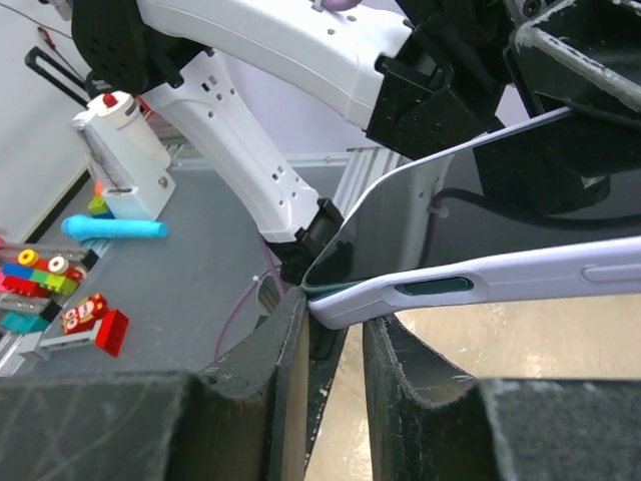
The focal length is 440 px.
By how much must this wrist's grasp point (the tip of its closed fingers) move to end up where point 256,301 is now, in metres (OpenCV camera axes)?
(-0.095, 0.057, 0.470)

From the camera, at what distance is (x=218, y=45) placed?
30.2 centimetres

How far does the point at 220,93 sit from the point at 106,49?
0.092m

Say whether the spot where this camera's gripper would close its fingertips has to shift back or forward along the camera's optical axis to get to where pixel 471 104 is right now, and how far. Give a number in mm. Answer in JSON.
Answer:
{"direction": "forward", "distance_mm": 92}

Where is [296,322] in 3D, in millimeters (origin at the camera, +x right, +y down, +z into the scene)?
(-6, 20, 108)

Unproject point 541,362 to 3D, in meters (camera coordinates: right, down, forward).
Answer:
(0.234, 0.129, 0.445)

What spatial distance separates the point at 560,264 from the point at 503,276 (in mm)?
12

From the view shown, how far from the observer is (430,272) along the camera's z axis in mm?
101

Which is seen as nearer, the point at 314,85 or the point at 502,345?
the point at 314,85

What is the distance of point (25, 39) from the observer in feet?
7.841

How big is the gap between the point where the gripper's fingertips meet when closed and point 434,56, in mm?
164

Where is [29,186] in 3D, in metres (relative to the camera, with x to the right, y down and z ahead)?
(-1.579, -0.291, 2.428)

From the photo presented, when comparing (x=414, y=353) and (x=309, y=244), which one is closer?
(x=414, y=353)

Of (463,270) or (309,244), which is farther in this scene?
(309,244)

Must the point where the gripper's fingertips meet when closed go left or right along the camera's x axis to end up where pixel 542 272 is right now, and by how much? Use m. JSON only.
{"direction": "right", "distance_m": 0.039}

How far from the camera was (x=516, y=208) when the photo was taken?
10.1 cm

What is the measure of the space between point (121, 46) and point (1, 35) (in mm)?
2607

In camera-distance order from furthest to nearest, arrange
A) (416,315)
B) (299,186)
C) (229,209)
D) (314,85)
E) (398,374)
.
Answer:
(229,209), (416,315), (299,186), (314,85), (398,374)

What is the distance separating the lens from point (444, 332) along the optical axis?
504 millimetres

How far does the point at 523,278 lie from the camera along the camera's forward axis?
0.290 feet

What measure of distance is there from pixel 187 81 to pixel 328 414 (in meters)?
0.357

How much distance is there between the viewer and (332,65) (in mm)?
268

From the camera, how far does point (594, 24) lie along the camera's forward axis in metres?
0.120

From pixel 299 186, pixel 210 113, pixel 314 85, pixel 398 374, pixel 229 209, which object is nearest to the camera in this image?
pixel 398 374

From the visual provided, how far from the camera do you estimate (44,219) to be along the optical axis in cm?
248.2

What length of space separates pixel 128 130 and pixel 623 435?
2.945 ft

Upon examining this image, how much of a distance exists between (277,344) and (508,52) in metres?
0.121
